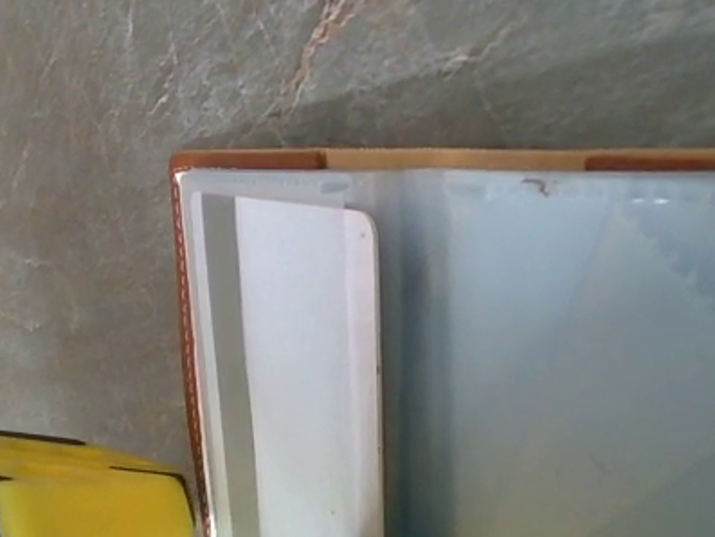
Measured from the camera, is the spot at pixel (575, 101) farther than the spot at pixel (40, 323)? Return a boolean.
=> false
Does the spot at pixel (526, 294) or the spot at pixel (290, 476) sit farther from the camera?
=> the spot at pixel (290, 476)
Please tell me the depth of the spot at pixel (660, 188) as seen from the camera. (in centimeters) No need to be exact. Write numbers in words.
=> six centimetres
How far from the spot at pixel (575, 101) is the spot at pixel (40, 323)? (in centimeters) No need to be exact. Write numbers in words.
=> twenty-one centimetres
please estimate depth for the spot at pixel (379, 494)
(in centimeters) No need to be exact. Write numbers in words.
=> nine centimetres
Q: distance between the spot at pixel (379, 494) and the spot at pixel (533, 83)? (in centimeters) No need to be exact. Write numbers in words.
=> five centimetres
